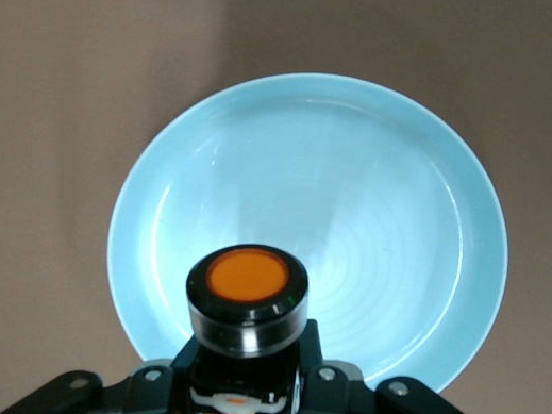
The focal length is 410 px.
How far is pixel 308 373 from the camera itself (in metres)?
0.12

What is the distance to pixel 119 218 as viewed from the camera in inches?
7.59

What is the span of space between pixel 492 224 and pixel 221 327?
0.14 metres

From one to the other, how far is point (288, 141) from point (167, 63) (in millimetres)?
65

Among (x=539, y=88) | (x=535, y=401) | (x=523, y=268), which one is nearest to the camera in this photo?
(x=539, y=88)

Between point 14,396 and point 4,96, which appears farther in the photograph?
point 14,396

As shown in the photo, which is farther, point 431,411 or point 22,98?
point 22,98

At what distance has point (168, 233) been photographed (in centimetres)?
20.2

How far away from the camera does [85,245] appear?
215mm

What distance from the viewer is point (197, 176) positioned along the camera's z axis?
7.60 inches

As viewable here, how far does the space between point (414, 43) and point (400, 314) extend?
13.3 centimetres

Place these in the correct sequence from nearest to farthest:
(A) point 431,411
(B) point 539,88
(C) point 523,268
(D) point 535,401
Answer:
(A) point 431,411 < (B) point 539,88 < (C) point 523,268 < (D) point 535,401

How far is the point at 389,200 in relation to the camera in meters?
0.20

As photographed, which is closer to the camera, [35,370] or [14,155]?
[14,155]

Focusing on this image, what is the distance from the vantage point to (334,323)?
0.713ft

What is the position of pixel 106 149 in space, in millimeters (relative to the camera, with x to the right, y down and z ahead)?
(-82, -28, 199)

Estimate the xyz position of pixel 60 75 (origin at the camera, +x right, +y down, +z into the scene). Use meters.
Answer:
(-0.100, -0.061, 0.189)

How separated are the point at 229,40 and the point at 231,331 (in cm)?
12.9

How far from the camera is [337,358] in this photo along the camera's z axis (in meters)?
0.22

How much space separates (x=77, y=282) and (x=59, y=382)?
11.9 cm

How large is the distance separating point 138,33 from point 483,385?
0.26 m

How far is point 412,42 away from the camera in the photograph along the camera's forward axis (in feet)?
0.59

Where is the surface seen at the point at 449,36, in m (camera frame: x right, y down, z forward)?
(0.077, -0.075, 0.179)
